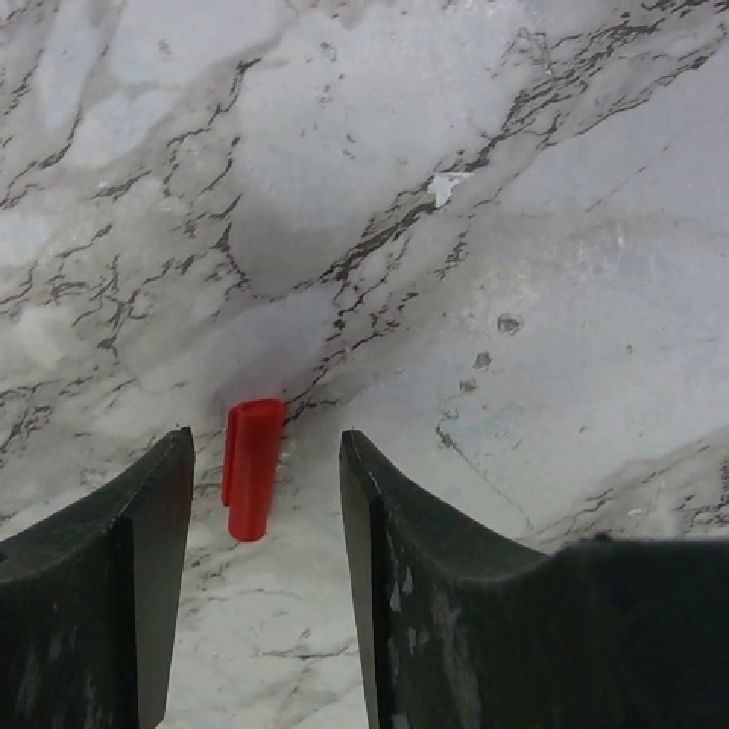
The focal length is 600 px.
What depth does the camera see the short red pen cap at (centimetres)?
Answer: around 16.1 cm
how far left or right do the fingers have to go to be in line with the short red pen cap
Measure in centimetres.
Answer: 0.4 cm to the left
